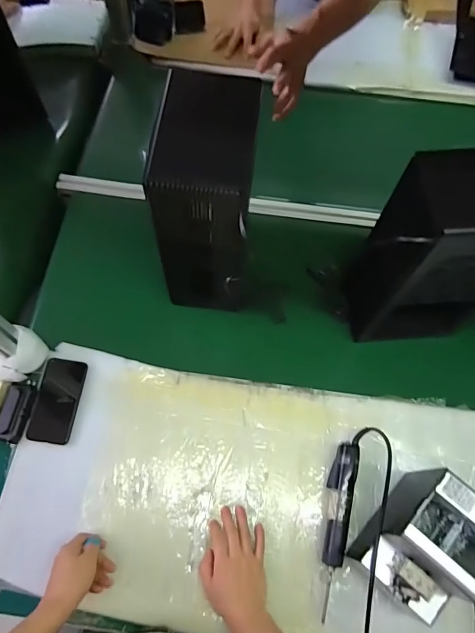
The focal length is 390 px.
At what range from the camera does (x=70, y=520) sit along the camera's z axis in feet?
2.012

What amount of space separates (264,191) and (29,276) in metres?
0.589

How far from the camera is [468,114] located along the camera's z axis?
763 mm

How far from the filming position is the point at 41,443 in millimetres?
668

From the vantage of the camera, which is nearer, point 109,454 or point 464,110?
point 109,454

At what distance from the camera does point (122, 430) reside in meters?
0.686

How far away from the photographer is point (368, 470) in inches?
26.64

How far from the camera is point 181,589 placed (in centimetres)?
56.7

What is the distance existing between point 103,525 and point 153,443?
159 millimetres

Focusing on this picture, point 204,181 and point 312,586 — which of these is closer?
point 312,586

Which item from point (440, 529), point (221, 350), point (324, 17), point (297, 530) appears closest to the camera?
point (440, 529)

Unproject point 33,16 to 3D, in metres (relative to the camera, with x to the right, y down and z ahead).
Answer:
(-0.573, -0.823, 1.182)

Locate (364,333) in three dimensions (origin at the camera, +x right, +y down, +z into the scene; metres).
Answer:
(0.250, 0.040, 0.777)

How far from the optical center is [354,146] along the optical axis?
0.914 meters

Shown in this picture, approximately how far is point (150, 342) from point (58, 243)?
1.007 ft

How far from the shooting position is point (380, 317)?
0.718 metres

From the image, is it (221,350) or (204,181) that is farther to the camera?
(221,350)

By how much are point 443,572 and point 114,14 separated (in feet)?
4.442

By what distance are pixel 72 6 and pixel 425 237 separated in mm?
1220

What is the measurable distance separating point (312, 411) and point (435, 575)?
12.10 inches

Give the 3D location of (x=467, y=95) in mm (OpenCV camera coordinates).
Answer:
(612, -577, 1143)

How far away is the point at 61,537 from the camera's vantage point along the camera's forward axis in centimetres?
60.0

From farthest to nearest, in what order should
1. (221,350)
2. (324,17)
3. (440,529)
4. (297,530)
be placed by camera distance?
(221,350) → (324,17) → (297,530) → (440,529)
